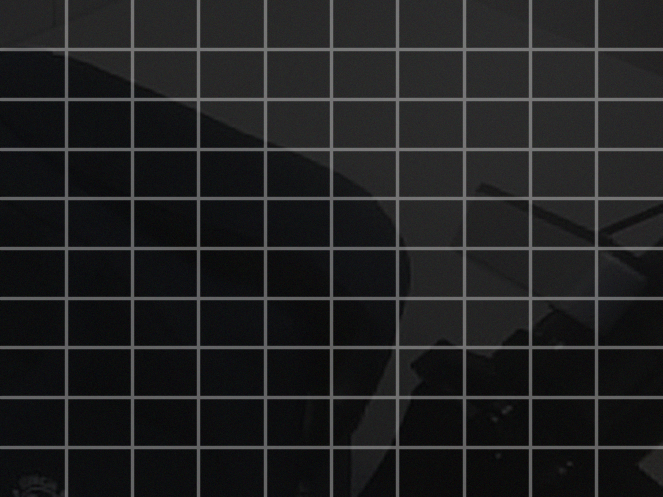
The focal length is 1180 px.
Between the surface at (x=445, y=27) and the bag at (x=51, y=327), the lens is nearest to the bag at (x=51, y=327).
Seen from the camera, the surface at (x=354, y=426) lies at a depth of 435 millimeters.
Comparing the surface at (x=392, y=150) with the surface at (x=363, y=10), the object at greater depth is the surface at (x=363, y=10).
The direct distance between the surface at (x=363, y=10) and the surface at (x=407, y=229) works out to 299 millimeters.
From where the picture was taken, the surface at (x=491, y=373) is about 427 millimeters away.
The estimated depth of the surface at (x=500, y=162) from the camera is 801 millimeters.
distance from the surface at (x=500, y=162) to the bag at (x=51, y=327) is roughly 476 millimeters
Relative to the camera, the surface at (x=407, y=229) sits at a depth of 722 millimeters.
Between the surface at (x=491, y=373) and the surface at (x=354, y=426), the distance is 53 millimeters.
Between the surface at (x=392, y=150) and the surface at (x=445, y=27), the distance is 198 millimeters.
